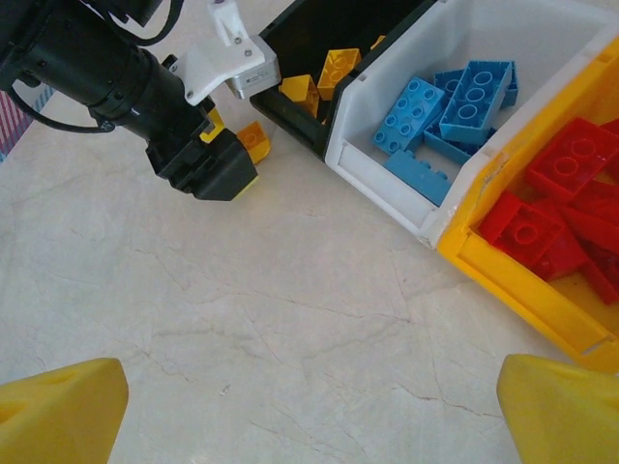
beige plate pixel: not found
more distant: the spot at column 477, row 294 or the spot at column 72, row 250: the spot at column 72, row 250
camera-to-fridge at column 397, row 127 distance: no fridge visible
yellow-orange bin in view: YES
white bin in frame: YES
